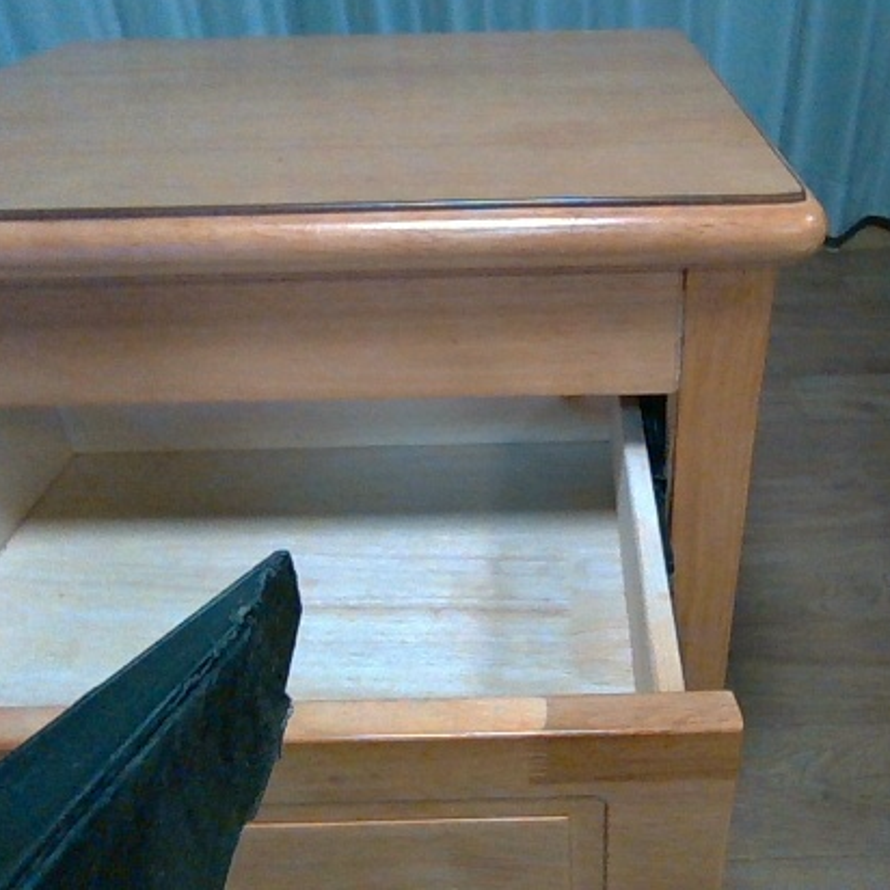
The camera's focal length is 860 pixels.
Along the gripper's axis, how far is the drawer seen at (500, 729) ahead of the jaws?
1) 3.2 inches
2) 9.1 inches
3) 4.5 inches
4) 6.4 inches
1
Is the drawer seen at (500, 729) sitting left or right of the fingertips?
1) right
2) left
2
